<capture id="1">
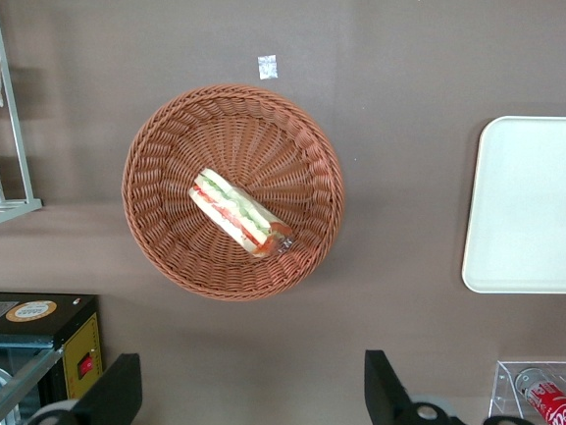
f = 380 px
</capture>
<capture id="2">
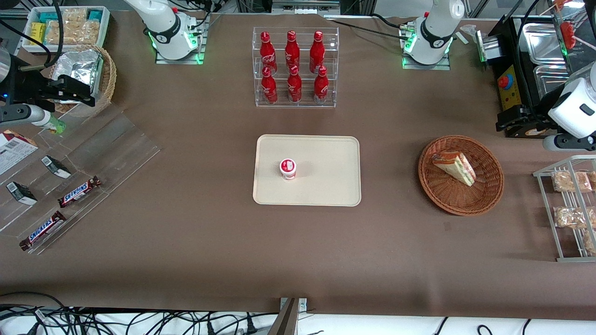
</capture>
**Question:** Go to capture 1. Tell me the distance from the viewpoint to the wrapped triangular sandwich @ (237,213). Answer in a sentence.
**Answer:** Relative to the camera, the wrapped triangular sandwich @ (237,213) sits at a depth of 47.5 centimetres.

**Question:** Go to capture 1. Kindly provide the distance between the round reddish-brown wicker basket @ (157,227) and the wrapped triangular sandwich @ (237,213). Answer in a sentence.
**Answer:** As the crow flies, the round reddish-brown wicker basket @ (157,227) to the wrapped triangular sandwich @ (237,213) is 14.5 centimetres.

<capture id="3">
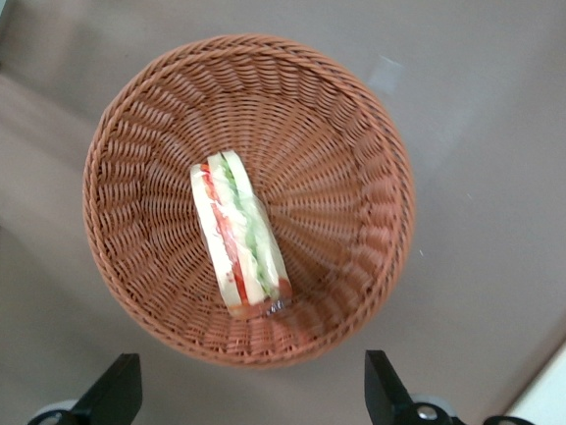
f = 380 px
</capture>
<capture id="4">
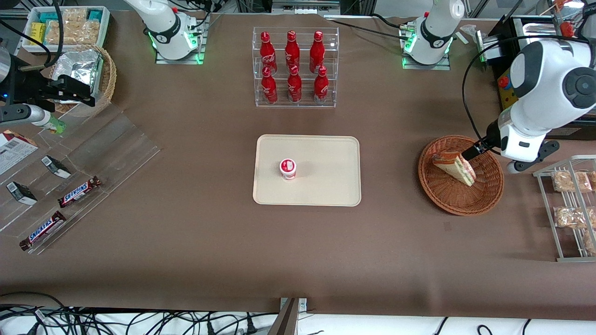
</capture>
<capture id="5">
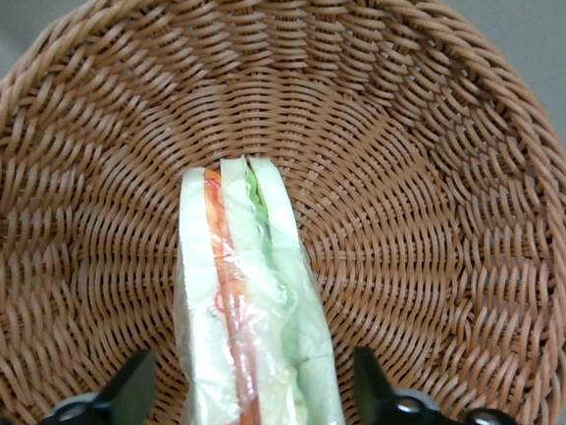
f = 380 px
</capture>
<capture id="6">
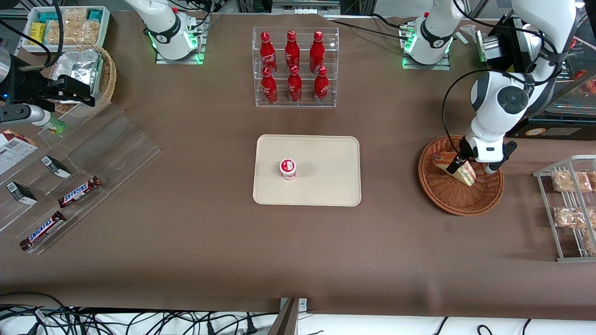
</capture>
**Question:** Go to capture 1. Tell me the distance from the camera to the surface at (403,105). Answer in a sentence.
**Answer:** The z-distance from the camera to the surface at (403,105) is 53.4 centimetres.

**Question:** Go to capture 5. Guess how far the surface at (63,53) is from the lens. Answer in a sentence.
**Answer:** The surface at (63,53) sits 17.2 centimetres from the camera.

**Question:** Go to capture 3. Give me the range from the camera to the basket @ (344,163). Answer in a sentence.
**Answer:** The basket @ (344,163) lies at roughly 36.7 centimetres from the camera.

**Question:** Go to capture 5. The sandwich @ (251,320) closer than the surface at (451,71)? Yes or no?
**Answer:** Yes

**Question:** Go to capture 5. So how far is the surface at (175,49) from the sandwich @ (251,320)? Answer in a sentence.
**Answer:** The actual distance between the surface at (175,49) and the sandwich @ (251,320) is close to 14.4 centimetres.

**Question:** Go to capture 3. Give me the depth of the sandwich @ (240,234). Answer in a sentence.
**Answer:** By my estimate, the sandwich @ (240,234) is 30.2 centimetres from the camera.

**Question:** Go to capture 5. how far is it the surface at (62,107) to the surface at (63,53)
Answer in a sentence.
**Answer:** The distance separating the surface at (62,107) and the surface at (63,53) is roughly 2.6 centimetres.

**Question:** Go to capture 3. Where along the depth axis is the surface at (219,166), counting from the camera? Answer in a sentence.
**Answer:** The distance between the lens and the surface at (219,166) is 34.5 centimetres.

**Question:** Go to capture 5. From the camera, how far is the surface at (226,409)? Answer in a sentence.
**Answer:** By my estimate, the surface at (226,409) is 11.9 centimetres from the camera.

